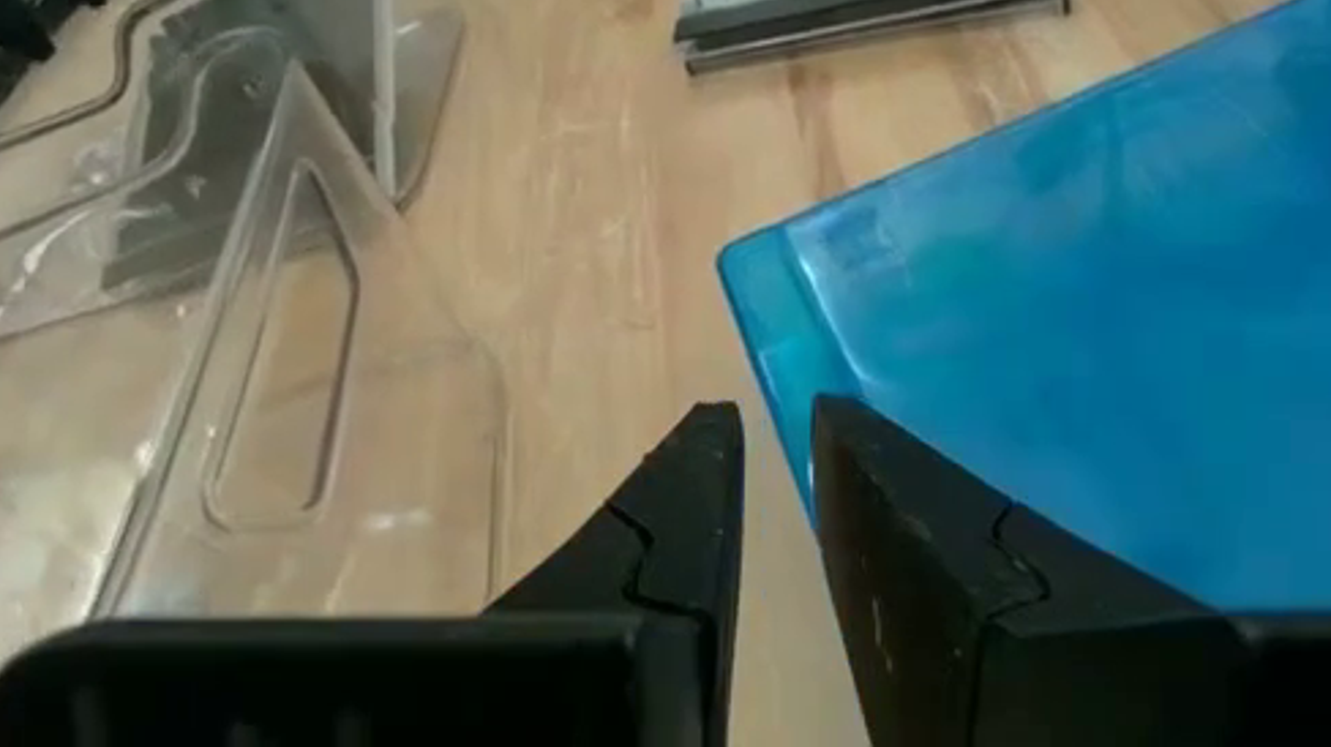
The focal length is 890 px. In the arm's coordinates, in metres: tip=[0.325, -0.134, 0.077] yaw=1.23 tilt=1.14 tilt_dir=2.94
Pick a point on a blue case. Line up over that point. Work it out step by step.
Blue case: pixel (1185, 301)
Spot straight below the gripper: (869, 660)
Error right in the image ≈ 0.067 m
Error up in the image ≈ 0.040 m
Image right, in the arm's axes = (cos(yaw), sin(yaw)) = (cos(1.23), sin(1.23)) = (0.334, 0.942)
Image up, in the arm's axes = (-sin(yaw), cos(yaw)) = (-0.942, 0.334)
Move = error right * image right + error up * image up = 0.067 * (0.334, 0.942) + 0.040 * (-0.942, 0.334) = (-0.015, 0.076) m
Goal = tip + move = (0.325, -0.134) + (-0.015, 0.076) = (0.310, -0.058) m
Length of the move = sqrt((-0.015)^2 + 0.076^2) = 0.077 m
Lined up before the move (within 0.02 m)? 0.077 >= 0.02, so no
